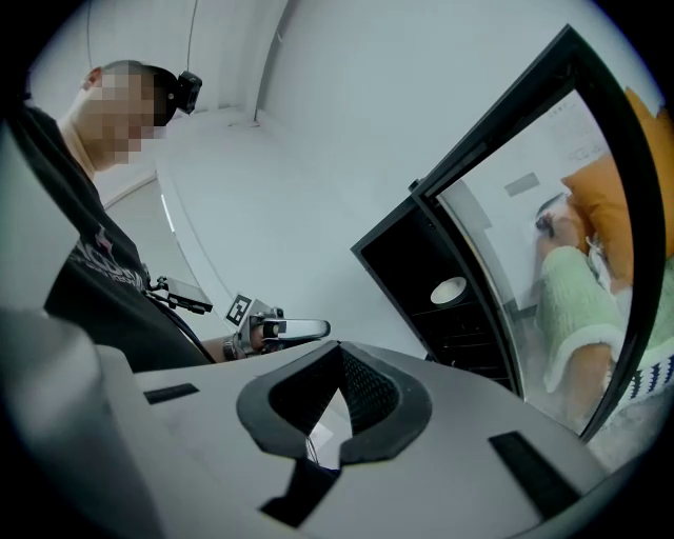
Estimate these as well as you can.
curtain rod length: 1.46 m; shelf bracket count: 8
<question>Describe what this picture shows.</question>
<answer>A fisheye view over a grey gripper shows a person in a black T-shirt with a head-mounted camera on the left, and a black-framed mirror and orange pillows on the right against white walls.</answer>
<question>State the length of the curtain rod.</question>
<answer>The curtain rod is 1.46 m long.</answer>
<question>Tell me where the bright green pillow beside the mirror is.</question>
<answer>The pillow by the mirror is orange, not bright green, and it is at the right side of the picture.</answer>
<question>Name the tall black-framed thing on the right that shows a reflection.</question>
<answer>A mirror</answer>
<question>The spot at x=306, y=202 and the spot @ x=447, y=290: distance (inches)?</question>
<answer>About 39.8 inches</answer>
